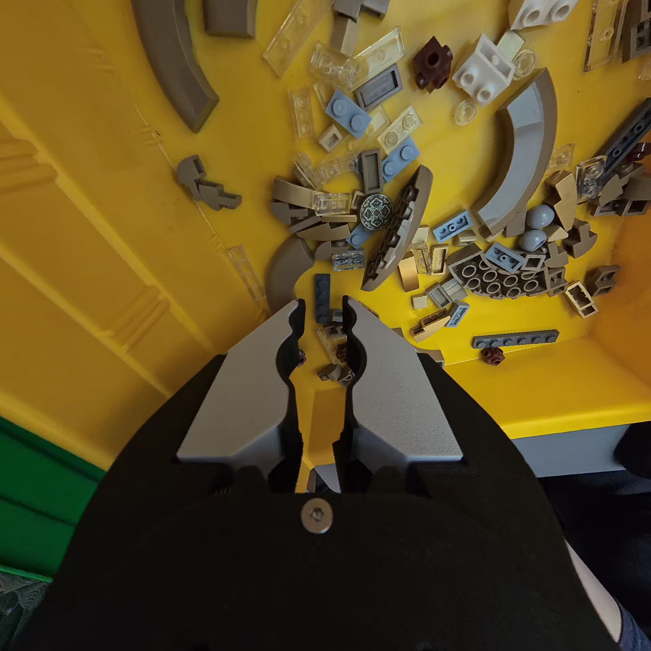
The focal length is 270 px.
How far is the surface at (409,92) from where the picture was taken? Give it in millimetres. That's 100 millimetres.
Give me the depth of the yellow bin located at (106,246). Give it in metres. 0.086 metres.
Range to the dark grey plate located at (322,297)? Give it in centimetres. Close to 15.3 centimetres.
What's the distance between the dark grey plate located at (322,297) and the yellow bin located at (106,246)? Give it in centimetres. Straight line: 9.5 centimetres.
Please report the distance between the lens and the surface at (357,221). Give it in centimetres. It's roughly 13.0 centimetres from the lens.
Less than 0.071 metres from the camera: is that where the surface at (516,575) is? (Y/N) Y
